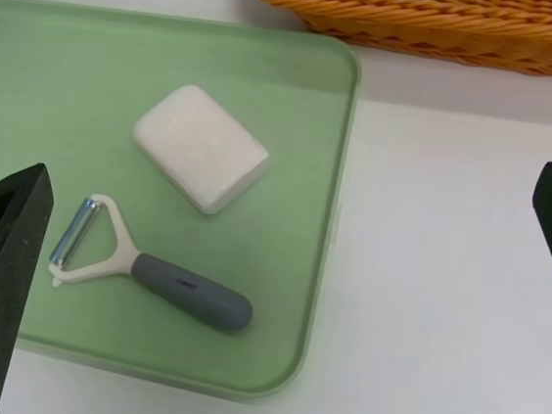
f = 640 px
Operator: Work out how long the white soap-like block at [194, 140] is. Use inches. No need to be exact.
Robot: Taking its longest dimension, the white soap-like block at [194, 140] measures about 3 inches.
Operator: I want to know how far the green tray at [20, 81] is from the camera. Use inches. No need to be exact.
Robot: The depth of the green tray at [20, 81] is 20 inches.
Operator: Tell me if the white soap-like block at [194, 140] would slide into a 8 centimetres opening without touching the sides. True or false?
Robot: True.
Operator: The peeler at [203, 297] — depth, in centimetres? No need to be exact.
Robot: The camera sees the peeler at [203, 297] at a depth of 40 centimetres.
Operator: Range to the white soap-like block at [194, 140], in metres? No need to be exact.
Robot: The range from the camera to the white soap-like block at [194, 140] is 0.44 metres.
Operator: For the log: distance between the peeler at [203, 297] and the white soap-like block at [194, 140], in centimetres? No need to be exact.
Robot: The 3D distance between the peeler at [203, 297] and the white soap-like block at [194, 140] comes to 11 centimetres.
